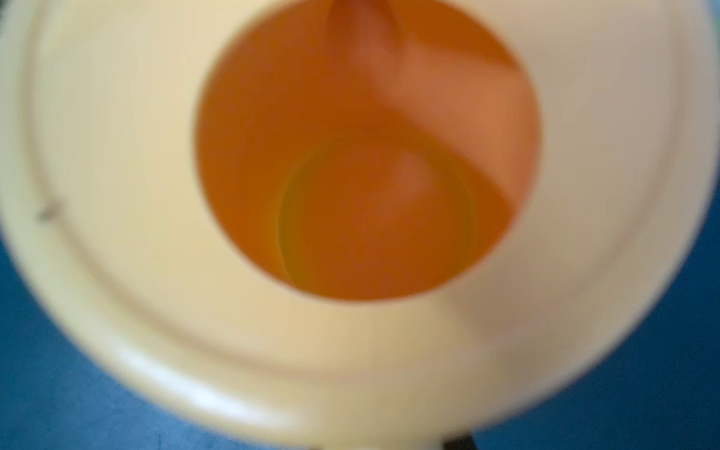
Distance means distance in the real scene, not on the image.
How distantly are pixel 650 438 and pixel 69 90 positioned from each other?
1.244 feet

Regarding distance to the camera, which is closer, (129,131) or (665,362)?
(129,131)

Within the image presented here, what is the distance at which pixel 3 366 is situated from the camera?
0.231 metres

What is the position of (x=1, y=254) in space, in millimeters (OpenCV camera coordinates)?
(-259, 20, 245)

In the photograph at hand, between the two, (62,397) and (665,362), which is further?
(665,362)

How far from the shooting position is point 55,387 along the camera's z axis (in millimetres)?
230

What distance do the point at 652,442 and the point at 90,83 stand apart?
0.379 m

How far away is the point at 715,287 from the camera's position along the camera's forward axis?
0.270 meters

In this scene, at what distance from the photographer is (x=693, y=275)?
0.272m

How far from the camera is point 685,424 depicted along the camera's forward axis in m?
0.244

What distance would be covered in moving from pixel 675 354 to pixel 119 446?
1.415ft

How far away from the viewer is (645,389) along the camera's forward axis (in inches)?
9.80

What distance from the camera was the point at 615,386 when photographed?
248mm

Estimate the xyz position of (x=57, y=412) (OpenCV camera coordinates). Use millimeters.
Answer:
(-202, 117, 227)

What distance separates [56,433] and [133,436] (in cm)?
4.8

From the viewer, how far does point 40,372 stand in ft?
0.759

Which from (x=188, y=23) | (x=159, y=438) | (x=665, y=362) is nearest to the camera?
(x=188, y=23)

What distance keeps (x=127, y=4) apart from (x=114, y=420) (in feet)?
0.873

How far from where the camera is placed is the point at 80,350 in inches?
9.28

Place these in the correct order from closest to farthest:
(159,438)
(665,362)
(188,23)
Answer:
(188,23) → (159,438) → (665,362)

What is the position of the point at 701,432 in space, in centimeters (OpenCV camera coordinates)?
(27.7, 15.6, 24.4)

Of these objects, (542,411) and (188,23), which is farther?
(542,411)
